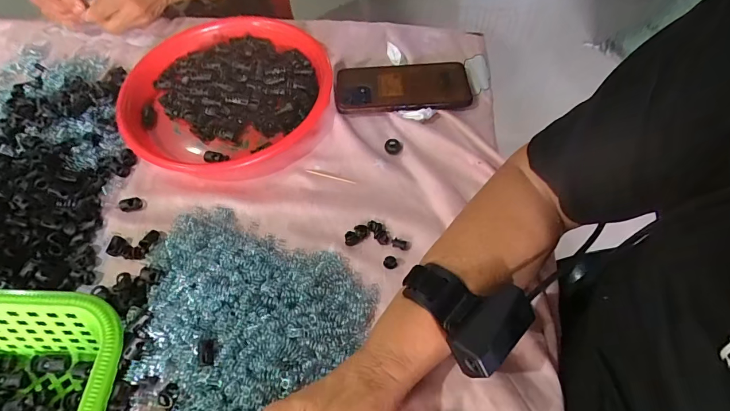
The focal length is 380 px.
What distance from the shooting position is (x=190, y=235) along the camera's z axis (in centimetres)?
38.2

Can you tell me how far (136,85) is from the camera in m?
0.483

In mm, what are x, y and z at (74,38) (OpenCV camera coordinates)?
(-435, -250, 575)

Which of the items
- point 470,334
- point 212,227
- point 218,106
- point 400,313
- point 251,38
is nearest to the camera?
point 470,334

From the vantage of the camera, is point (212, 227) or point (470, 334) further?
point (212, 227)

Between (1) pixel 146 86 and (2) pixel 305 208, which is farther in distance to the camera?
(1) pixel 146 86

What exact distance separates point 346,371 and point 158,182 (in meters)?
0.311

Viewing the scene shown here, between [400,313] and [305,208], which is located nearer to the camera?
[400,313]

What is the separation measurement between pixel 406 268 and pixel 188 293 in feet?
0.656

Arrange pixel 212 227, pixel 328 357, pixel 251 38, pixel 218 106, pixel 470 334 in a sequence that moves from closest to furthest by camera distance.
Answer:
pixel 470 334 → pixel 328 357 → pixel 212 227 → pixel 218 106 → pixel 251 38

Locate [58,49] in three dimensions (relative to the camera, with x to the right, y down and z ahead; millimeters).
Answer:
(-448, -228, 561)

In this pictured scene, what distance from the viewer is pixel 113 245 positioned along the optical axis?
39.0cm

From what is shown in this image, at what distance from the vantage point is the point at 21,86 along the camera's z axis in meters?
0.504

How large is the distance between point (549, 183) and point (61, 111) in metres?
0.540

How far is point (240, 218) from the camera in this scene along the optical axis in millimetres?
402

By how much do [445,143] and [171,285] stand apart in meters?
0.314

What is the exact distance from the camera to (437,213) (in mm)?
402

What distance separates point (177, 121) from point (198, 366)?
0.971 feet

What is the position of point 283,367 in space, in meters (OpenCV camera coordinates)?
(-0.067, 0.133, 0.314)

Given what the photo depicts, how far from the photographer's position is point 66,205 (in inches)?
15.90

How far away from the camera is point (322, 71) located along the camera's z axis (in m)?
0.493

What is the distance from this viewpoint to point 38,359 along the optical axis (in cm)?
31.8
